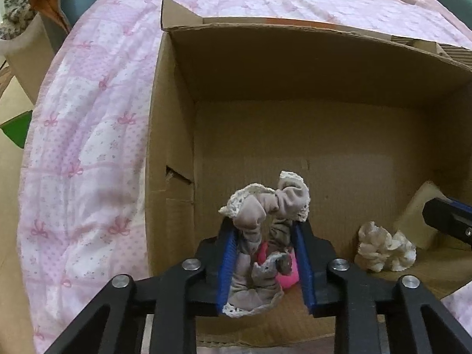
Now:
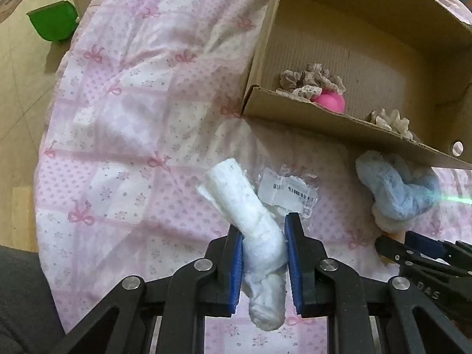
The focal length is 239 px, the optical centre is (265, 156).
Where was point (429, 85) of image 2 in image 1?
[423, 147]
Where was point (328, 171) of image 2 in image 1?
hidden
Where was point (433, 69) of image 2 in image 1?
[424, 122]
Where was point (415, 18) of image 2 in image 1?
[388, 75]
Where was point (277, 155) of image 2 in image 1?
hidden
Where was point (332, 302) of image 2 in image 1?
on the gripper
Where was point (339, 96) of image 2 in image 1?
hidden
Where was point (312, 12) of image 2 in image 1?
[248, 118]
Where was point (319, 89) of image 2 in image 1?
hidden
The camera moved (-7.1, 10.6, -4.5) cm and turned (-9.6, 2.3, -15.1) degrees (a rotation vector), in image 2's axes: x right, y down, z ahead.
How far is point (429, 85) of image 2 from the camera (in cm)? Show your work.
Same point in image 1: (423, 147)
Lens distortion: too large to triangulate
Depth ≈ 29.3 cm
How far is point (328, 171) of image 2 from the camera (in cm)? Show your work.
Same point in image 1: hidden, so can't triangulate
Depth ≈ 23.4 cm
